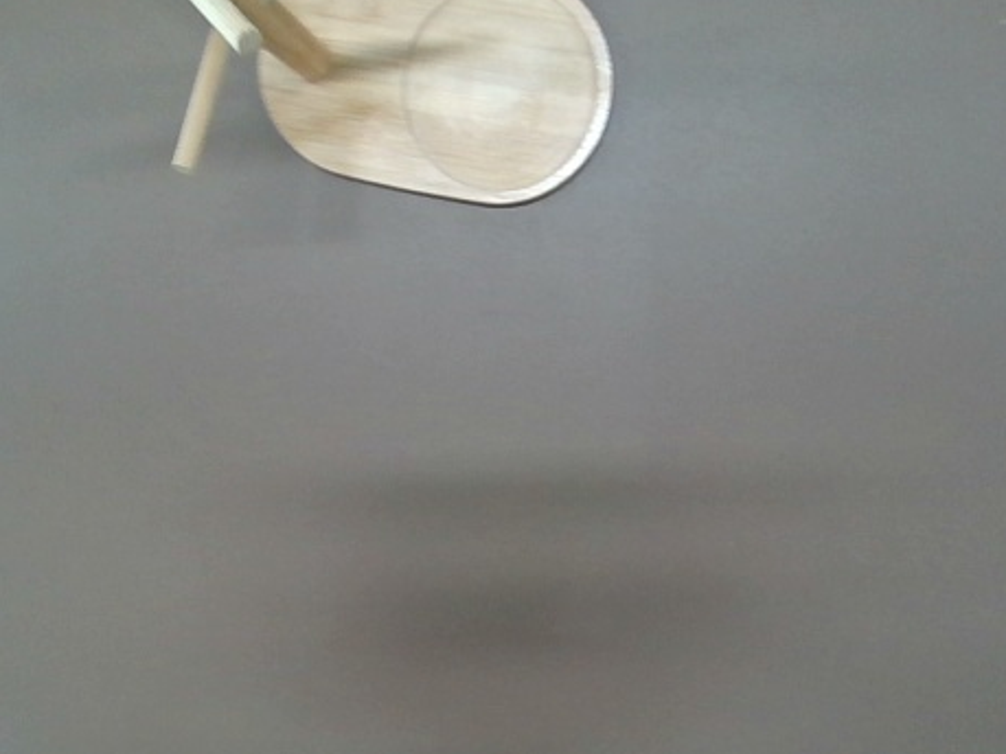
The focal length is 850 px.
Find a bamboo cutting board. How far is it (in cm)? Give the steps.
Position in the image: (470, 86)
Edges: (334, 55), (610, 105)
Span in the image = √((610 - 334)² + (105 - 55)²) = 280 px
True span ≈ 17.4 cm
Distance = focal length · true span / span in the image = 850 · 17.4 / 280 = 52.8 cm
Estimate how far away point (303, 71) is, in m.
0.512
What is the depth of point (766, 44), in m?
0.504
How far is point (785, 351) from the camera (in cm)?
54.4
